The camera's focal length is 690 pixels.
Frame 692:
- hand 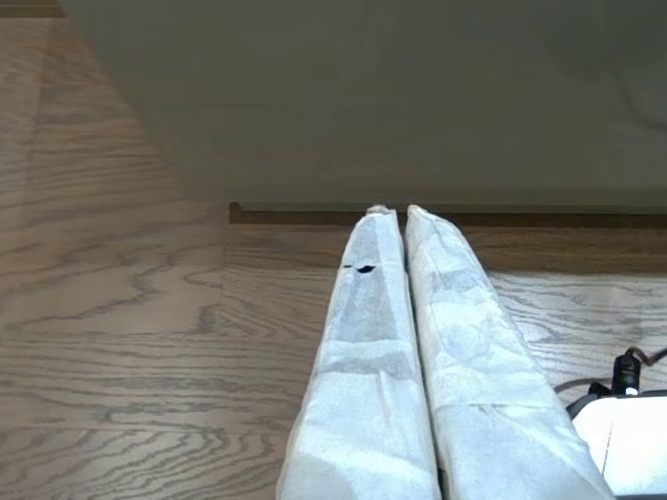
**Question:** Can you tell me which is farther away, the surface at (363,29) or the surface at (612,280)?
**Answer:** The surface at (612,280).

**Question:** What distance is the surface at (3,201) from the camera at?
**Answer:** ~1.036 m.

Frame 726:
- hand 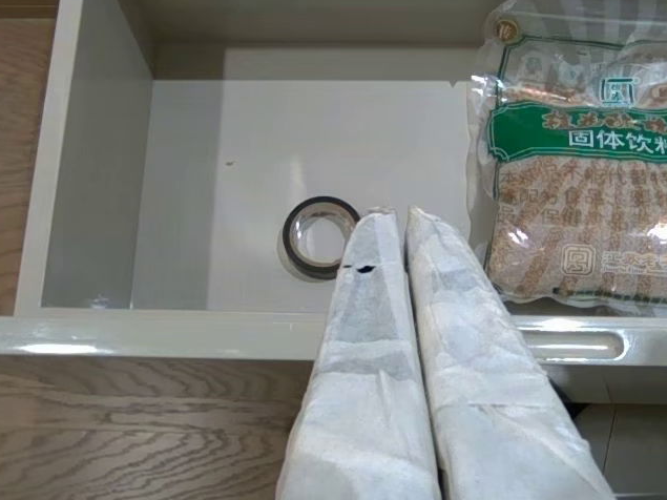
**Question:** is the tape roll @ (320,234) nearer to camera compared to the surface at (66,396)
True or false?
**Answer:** True.

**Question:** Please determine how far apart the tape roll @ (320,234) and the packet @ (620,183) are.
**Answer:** ~0.233 m.

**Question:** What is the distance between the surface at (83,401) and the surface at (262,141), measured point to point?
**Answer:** ~0.535 m.

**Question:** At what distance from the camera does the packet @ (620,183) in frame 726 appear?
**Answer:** ~0.503 m.

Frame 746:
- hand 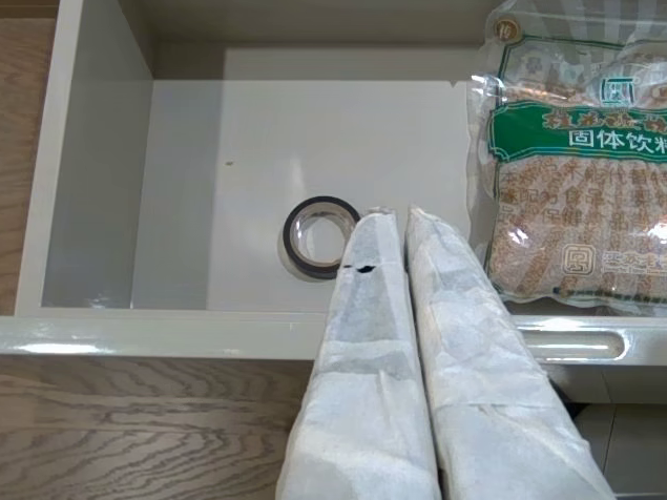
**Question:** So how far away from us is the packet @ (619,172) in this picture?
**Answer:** ~0.509 m.

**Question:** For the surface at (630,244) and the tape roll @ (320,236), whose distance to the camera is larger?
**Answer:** The tape roll @ (320,236).

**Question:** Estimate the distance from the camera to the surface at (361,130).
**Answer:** ~0.598 m.

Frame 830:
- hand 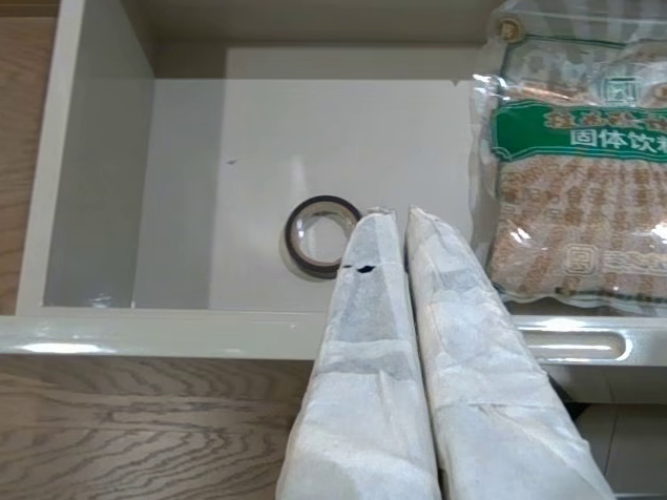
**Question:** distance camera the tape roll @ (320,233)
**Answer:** ~0.565 m.

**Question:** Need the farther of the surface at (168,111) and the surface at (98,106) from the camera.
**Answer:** The surface at (168,111).

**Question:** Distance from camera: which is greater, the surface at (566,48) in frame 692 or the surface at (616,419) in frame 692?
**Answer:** The surface at (616,419) in frame 692.

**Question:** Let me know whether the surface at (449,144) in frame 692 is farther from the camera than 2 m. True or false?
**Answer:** False.

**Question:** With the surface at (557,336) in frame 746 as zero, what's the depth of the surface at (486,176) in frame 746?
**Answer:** ~0.237 m.

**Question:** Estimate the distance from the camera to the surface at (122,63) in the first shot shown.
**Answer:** ~0.590 m.

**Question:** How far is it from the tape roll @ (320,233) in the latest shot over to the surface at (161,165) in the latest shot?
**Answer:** ~0.154 m.

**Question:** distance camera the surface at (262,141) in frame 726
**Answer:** ~0.599 m.

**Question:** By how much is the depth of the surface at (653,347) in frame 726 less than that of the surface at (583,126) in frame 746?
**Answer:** 0.220 m.

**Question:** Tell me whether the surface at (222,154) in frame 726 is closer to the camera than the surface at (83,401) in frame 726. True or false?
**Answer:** True.

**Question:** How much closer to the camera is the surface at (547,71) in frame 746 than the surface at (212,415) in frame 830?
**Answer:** 0.352 m.

